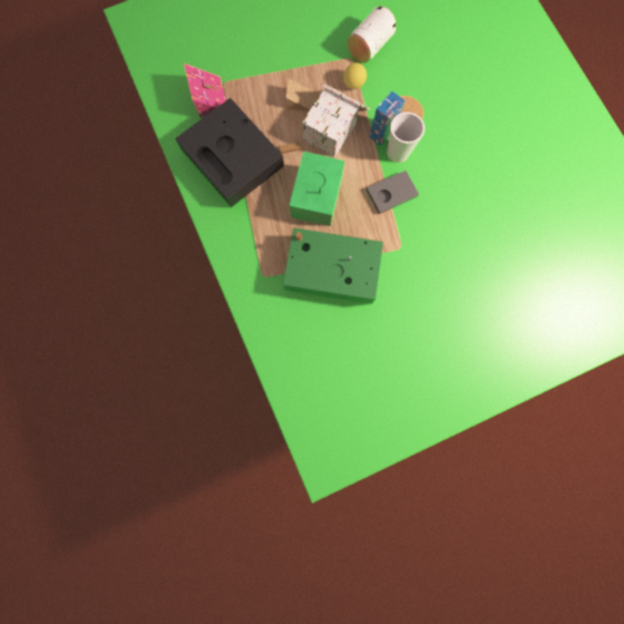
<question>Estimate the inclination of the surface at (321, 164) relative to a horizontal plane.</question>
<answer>0°</answer>
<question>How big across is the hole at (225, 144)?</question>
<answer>45 mm</answer>
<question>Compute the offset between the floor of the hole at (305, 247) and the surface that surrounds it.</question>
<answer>26 mm</answer>
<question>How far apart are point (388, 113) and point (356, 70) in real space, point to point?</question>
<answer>172 mm</answer>
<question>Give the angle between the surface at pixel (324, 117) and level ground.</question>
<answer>0°</answer>
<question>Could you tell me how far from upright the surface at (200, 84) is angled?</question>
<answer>48°</answer>
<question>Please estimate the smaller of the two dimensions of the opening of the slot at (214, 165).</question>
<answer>37 mm</answer>
